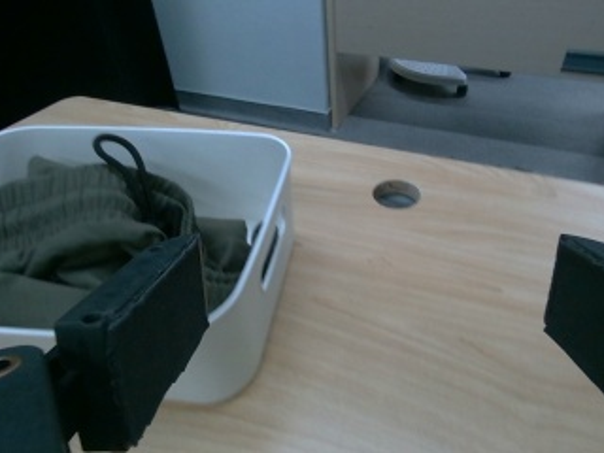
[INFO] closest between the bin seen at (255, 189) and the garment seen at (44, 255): The garment
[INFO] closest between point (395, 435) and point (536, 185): Point (395, 435)
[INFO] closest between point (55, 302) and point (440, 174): Point (55, 302)
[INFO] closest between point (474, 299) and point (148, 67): Point (474, 299)
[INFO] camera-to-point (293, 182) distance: 45.6 centimeters
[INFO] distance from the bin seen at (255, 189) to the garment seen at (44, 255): 16.9 centimeters
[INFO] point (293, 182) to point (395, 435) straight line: 28.1 centimeters
